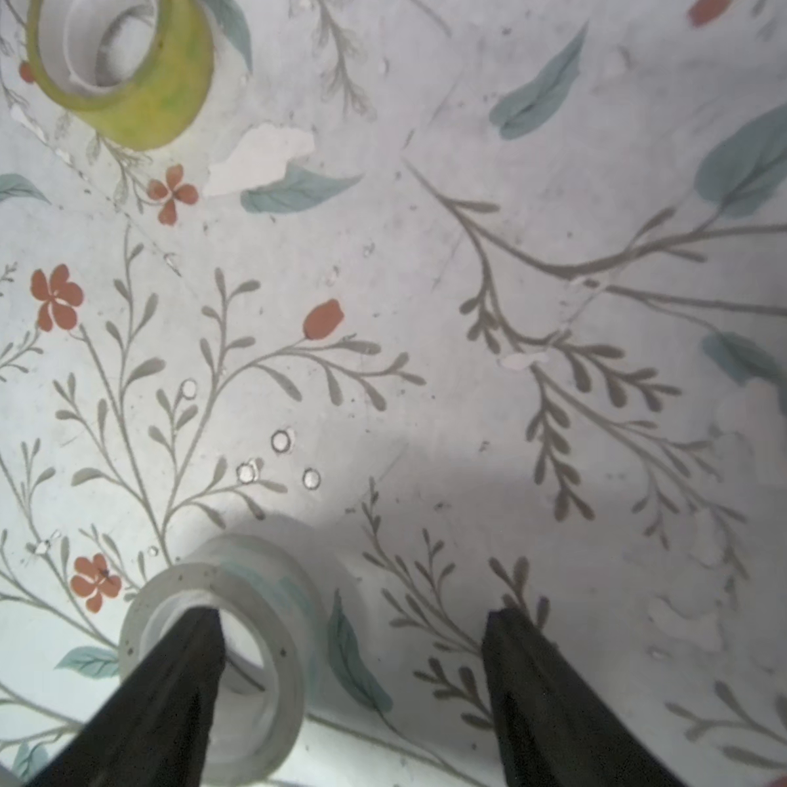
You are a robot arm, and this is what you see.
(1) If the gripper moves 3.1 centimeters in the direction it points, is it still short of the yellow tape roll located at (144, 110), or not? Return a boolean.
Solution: True
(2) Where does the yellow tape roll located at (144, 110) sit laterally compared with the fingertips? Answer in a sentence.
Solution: The side-to-side move that centers the gripper on the yellow tape roll located at (144, 110) is 5.3 centimeters to the left.
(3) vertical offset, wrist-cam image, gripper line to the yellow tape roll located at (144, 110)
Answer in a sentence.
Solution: To line the gripper up with the yellow tape roll located at (144, 110) in its own frame, it must move 9.6 centimeters up.
